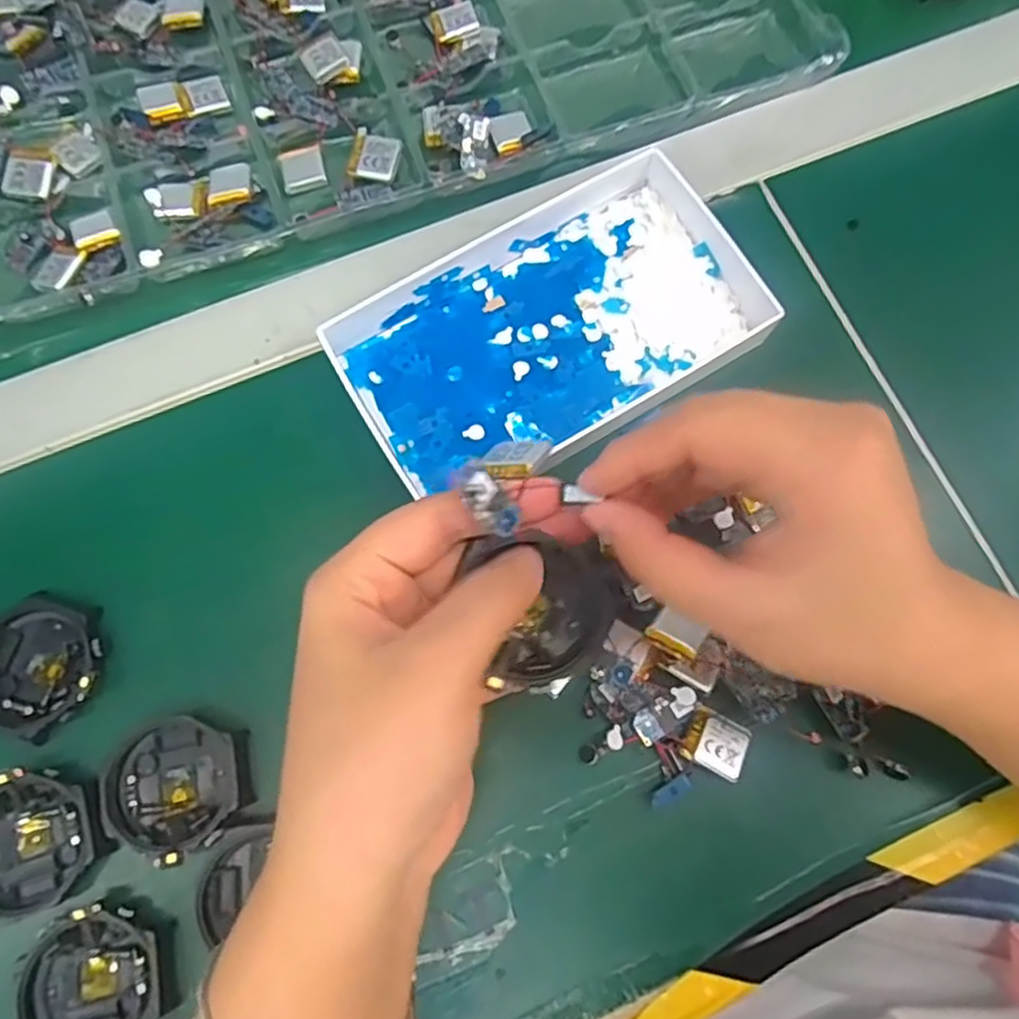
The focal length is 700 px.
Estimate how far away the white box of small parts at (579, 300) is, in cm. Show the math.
Opposite edges: (372, 436), (730, 235)
True span ≈ 18.0 cm
Span in pixels = √((730 − 372)² + (436 − 235)²) = 411 px
Distance from the camera = focal length × true span / span in pixels = 700 × 18.0 / 411 = 30.7 cm
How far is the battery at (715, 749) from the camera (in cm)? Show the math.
Opposite edges: (685, 728), (745, 759)
True span ≈ 2.6 cm
Span in pixels = √((745 − 685)² + (759 − 728)²) = 68 px
Distance from the camera = focal length × true span / span in pixels = 700 × 2.6 / 68 = 26.8 cm
